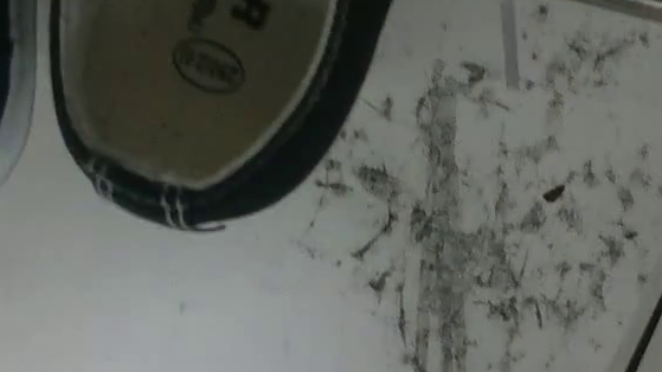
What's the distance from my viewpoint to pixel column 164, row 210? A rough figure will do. About 21 centimetres
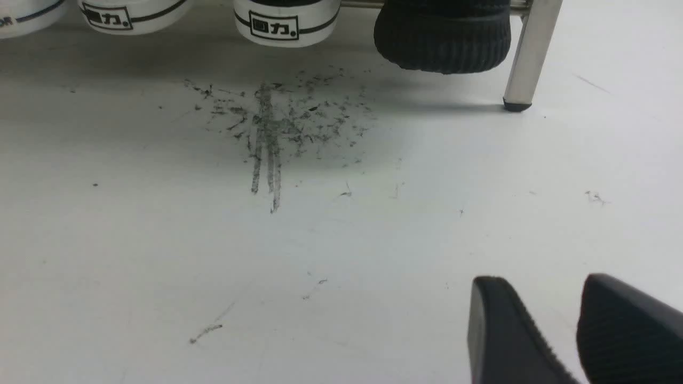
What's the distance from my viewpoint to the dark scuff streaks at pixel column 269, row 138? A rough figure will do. About 35 centimetres
